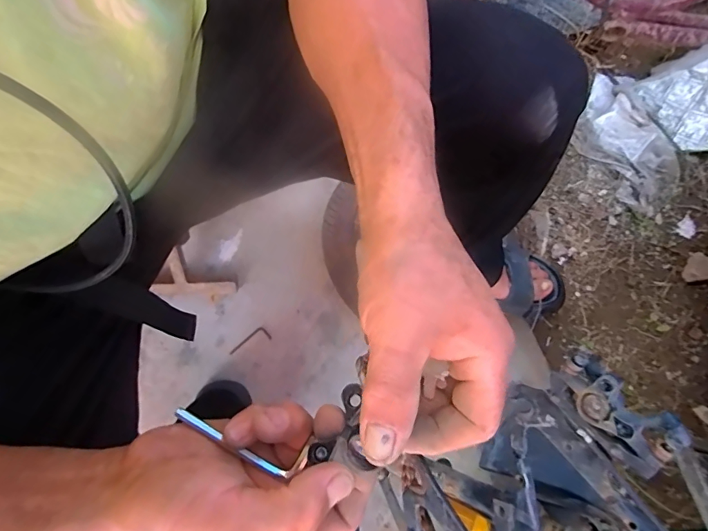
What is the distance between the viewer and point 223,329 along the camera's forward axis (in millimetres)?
788

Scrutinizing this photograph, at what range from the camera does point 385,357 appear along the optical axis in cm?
19.5

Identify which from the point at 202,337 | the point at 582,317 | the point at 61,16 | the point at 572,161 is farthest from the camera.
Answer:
the point at 572,161

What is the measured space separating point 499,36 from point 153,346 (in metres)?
0.711

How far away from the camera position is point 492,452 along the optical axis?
53.2 cm

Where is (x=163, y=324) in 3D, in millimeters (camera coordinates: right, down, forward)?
(-199, 62, 459)

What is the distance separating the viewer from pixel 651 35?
37.26 inches

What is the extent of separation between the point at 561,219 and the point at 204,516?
904mm

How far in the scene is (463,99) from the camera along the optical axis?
318 mm

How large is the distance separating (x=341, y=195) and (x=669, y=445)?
56.6cm

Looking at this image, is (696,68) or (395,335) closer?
(395,335)

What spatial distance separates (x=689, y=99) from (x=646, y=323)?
49.3 cm

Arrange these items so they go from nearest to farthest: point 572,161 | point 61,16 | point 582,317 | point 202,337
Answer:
point 61,16, point 202,337, point 582,317, point 572,161

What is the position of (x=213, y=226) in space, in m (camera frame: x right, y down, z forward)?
(-0.263, -0.072, 0.824)

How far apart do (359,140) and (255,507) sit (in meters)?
0.197

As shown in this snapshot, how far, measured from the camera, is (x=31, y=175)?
0.262 meters

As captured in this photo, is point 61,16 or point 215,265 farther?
point 215,265

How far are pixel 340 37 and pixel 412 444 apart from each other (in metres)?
0.243

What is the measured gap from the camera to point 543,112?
31.8 centimetres

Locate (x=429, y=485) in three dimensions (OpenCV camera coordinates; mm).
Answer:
(50, 145, 291)

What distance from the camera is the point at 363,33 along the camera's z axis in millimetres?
272

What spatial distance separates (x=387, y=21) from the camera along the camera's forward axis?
270 mm

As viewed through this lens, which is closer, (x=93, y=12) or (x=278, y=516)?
(x=278, y=516)
